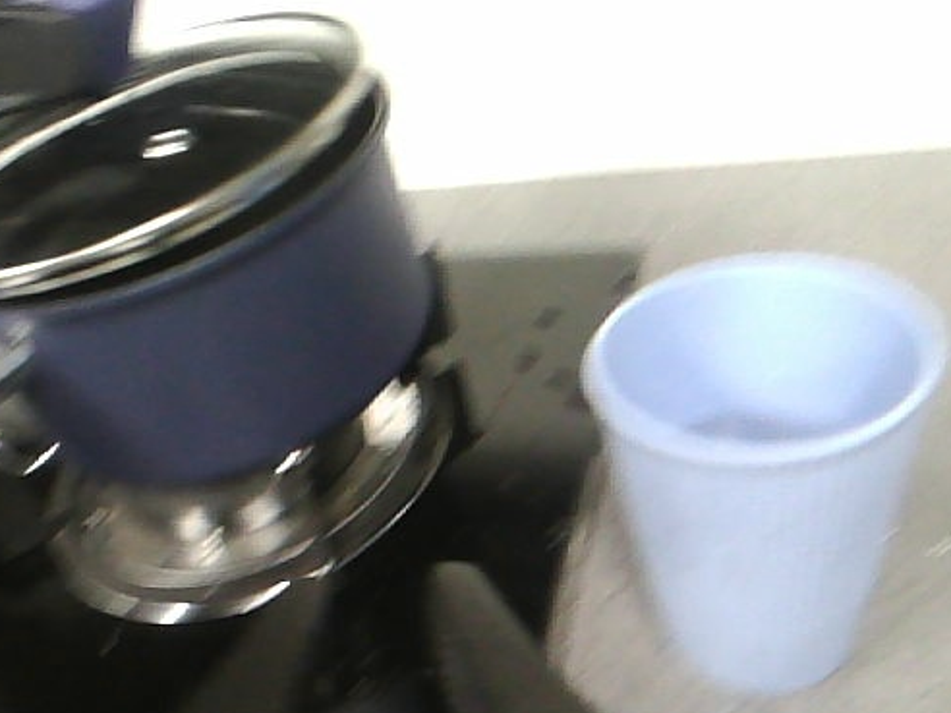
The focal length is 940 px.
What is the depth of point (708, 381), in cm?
28.5
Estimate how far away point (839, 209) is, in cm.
46.9
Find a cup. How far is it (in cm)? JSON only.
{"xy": [758, 387], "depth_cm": 28.3}
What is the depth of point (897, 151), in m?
0.50
